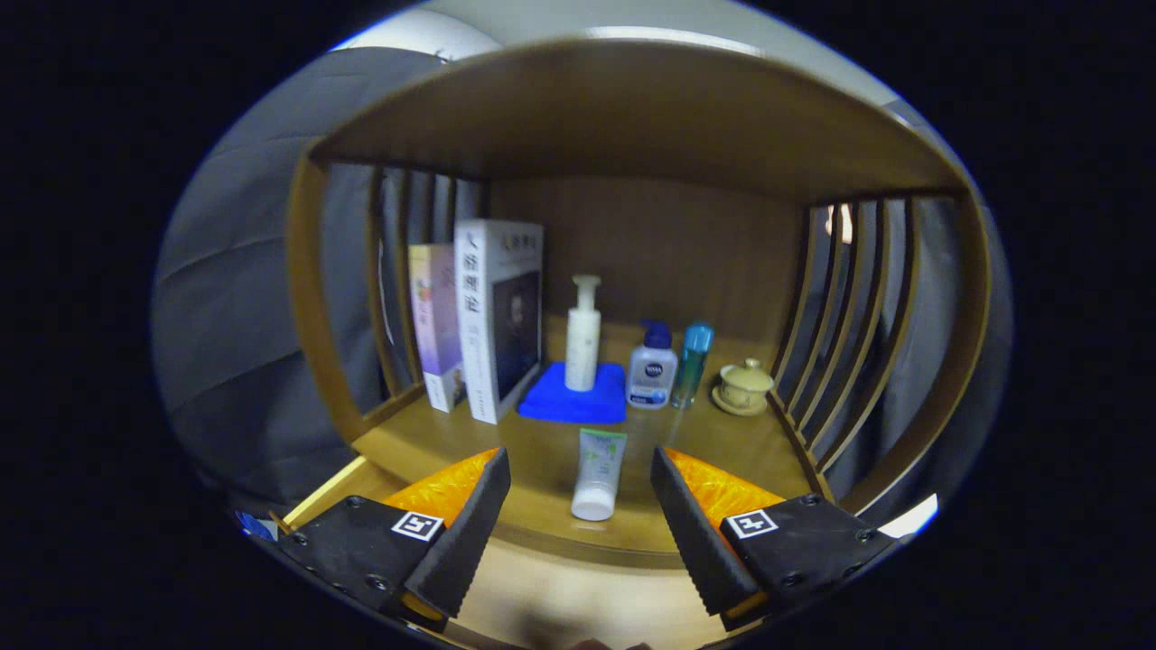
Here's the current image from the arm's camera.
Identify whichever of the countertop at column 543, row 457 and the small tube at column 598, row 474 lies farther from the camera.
the countertop
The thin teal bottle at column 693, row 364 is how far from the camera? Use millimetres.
358 millimetres
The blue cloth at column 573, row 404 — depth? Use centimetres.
36.0 centimetres
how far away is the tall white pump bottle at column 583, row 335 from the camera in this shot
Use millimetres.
382 millimetres
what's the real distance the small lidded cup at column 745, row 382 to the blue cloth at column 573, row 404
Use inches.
9.2 inches
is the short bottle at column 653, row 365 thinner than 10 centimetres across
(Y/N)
Y
